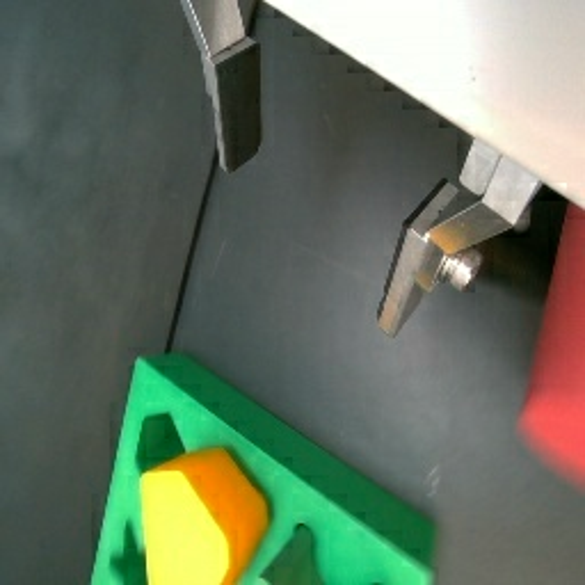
Depth reading at pixel (453, 567)? In inches, please. 8.8 inches
In three-dimensional space, how far apart are pixel (526, 533) and pixel (268, 330)? In inches, please. 7.6 inches
please estimate depth for pixel (526, 533)
In inches, please. 8.1 inches
Depth to pixel (540, 371), please. In inches, please. 4.7 inches
What's the camera depth reading for pixel (268, 330)? In inches, please. 11.3 inches
